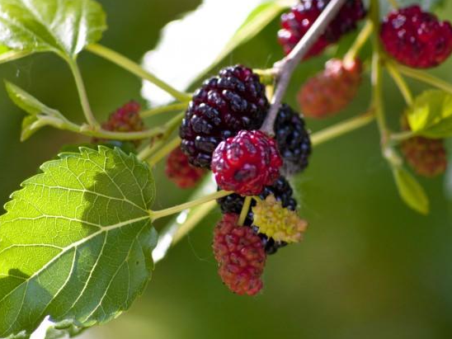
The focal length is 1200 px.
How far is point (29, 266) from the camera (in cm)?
22.6
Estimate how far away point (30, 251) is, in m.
0.227
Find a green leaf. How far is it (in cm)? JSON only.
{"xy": [69, 246], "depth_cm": 22.9}
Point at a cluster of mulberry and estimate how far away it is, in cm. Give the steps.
Position in the image: (289, 145)
Edge pixels: (213, 249), (411, 7)
Size in the image = √((411 − 213)² + (249 − 7)²) = 313 px
Real size ≈ 6.2 cm
Distance = focal length × real size / size in the image = 1200 × 6.2 / 313 = 23.8 cm
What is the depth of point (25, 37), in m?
0.260
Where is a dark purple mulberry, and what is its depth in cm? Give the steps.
Position in the image: (222, 112)
Edge pixels: (185, 153), (256, 74)
Size in the image = √((256 − 185)² + (153 − 74)²) = 106 px
Real size ≈ 2.1 cm
Distance = focal length × real size / size in the image = 1200 × 2.1 / 106 = 23.8 cm
